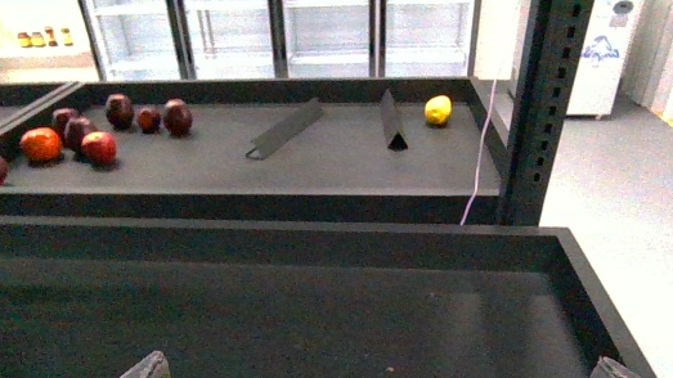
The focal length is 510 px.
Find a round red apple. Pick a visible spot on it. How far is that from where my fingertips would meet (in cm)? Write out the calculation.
Where the fingertips would meet: at (377, 374), depth ≈ 10.0 cm
Round red apple: at (98, 144), depth ≈ 114.8 cm
Ahead = object depth - fingertip depth = 114.8 - 10.0 = 104.8 cm
Right of the fingertips ≈ -54.6 cm
Down from the fingertips ≈ -28.2 cm
Distance = sqrt(ahead^2 + right^2 + down^2) = sqrt(104.8^2 + (-54.6)^2 + (-28.2)^2) = 121.5 cm
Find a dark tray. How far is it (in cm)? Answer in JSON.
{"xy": [332, 350], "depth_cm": 66.8}
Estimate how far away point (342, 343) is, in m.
0.680
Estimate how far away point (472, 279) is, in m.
0.797
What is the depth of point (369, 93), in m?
1.482
